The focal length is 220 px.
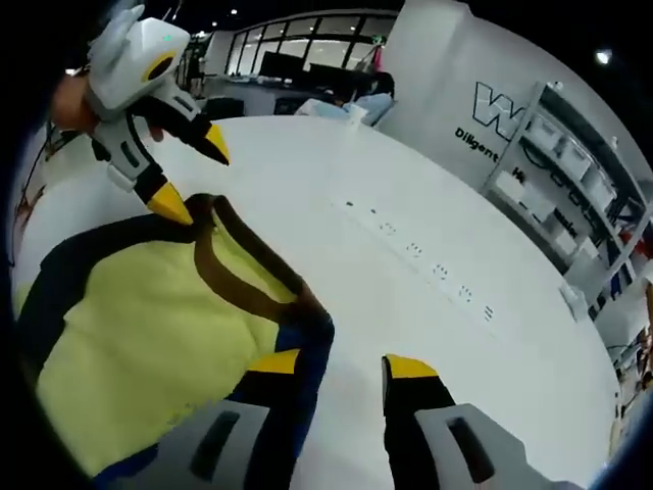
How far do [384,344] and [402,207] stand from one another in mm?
231

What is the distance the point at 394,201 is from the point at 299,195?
15.4 centimetres

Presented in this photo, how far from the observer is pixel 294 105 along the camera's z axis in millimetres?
1659

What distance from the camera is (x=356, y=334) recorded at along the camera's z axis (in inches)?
6.11

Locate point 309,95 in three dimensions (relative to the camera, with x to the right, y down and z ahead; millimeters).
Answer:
(-274, -1535, 1646)

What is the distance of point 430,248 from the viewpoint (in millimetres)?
266

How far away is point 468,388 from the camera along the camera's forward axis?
139 mm

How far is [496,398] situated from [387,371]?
0.539ft

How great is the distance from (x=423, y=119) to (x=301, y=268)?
97.80 inches

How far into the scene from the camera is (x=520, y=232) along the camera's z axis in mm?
547

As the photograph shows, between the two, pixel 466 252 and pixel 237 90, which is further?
pixel 237 90

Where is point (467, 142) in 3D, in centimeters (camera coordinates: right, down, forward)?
(136.5, -119.0, 174.9)

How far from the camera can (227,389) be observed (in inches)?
3.82

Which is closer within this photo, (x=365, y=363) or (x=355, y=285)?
(x=365, y=363)

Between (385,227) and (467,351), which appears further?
(385,227)

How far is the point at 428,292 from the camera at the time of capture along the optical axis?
0.684 ft

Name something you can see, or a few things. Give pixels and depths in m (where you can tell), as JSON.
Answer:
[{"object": "garment", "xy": [133, 316]}, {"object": "strip", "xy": [418, 250], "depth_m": 0.255}]

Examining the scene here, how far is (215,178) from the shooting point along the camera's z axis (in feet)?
0.799
